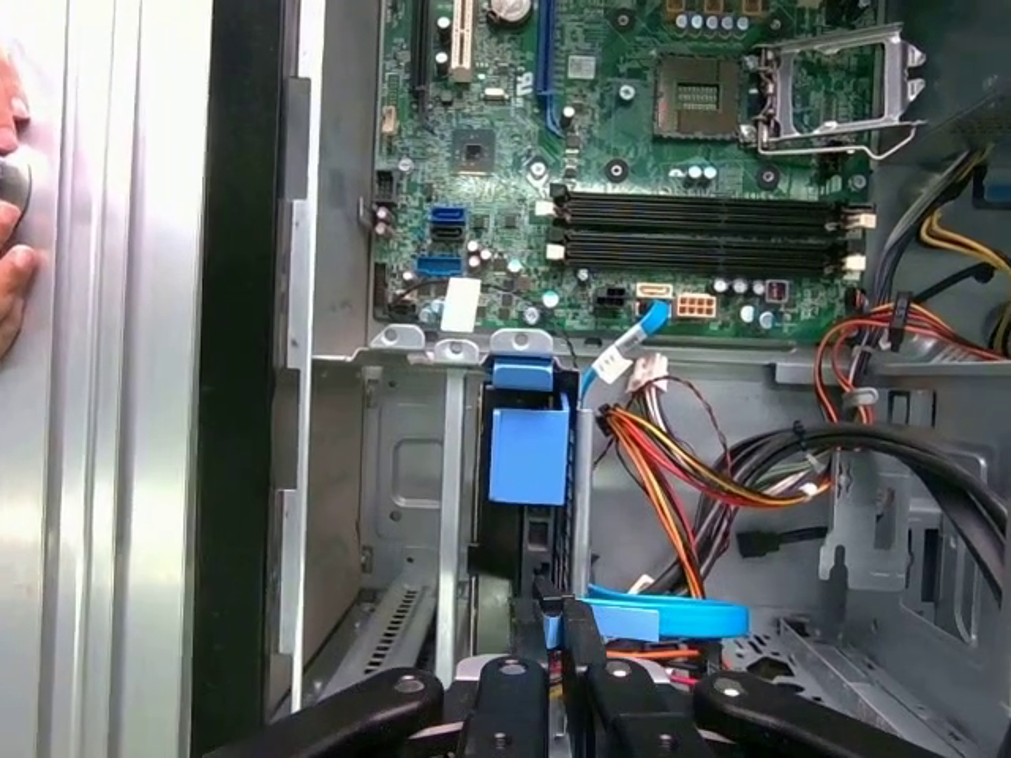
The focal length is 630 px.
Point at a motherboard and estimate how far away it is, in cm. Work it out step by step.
Location: (571, 161)
Opposite edges: (377, 167), (870, 171)
Apparent size = √((870 - 377)² + (171 - 167)²) = 493 px
True size ≈ 24.7 cm
Depth = focal length × true size / apparent size = 630 × 24.7 / 493 = 31.6 cm
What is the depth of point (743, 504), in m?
0.256
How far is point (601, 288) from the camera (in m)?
0.304
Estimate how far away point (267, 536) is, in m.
0.162
